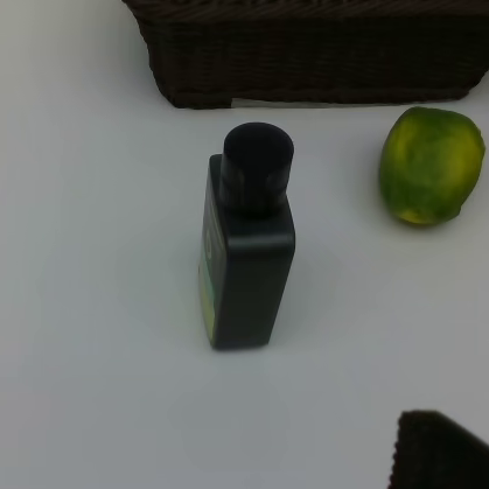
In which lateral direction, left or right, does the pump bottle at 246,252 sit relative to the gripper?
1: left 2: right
2
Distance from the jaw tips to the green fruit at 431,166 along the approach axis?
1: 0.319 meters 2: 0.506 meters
1
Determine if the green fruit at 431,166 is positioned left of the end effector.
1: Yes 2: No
2
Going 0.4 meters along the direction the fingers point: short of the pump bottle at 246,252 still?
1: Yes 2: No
2
